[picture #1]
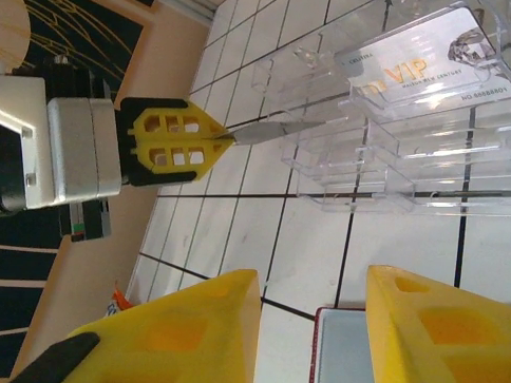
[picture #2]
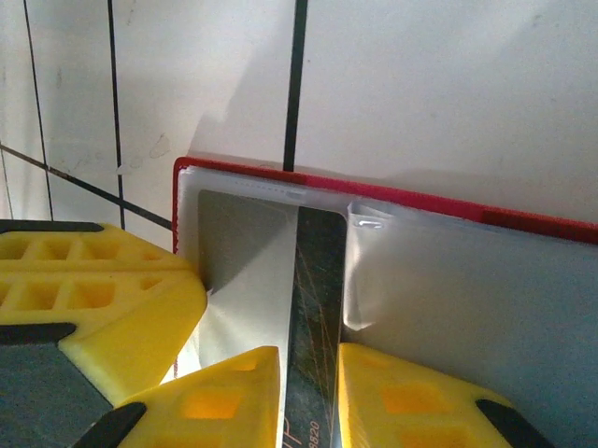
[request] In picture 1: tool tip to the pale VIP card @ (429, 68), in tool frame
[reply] Relative to the jaws and in their own frame, the pale VIP card @ (429, 68) is 2.6 inches to the right, 0.2 inches up and 5.8 inches forward.
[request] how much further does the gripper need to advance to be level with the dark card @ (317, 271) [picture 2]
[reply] The forward offset of the dark card @ (317, 271) from the gripper's fingertips along the gripper's axis is 0.4 inches.
